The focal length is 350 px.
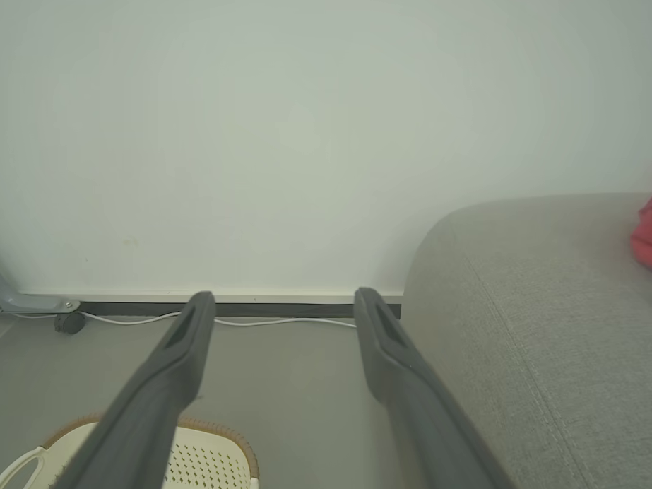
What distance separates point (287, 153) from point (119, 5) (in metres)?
0.331

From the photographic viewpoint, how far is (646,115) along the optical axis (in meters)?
0.549

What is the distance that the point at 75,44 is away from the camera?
481 mm

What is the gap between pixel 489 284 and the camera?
1.135 feet

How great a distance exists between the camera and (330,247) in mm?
696

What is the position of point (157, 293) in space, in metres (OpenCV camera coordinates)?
(-0.392, 0.116, 0.766)

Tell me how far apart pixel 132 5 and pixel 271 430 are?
0.684 metres

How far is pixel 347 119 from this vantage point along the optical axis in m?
0.556

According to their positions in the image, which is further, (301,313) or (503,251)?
(301,313)

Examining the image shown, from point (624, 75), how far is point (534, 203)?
9.80 inches

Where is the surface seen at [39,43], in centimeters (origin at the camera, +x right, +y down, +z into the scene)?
(-45.1, -32.0, 47.6)

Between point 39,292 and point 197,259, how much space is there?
17.74 inches

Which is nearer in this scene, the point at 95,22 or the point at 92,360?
the point at 95,22

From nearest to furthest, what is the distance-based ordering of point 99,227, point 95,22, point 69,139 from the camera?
point 95,22
point 69,139
point 99,227

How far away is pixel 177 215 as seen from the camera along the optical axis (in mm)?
654

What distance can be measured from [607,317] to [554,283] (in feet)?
0.159

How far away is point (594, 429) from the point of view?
21.7 cm

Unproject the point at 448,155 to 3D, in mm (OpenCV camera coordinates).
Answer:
(194, -143, 590)

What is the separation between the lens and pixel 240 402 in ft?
1.970

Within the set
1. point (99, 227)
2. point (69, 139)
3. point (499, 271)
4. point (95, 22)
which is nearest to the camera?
point (499, 271)

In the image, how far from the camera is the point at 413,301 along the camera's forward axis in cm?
50.1

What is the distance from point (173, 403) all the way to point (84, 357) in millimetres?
810

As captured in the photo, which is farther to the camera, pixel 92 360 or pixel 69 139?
pixel 92 360
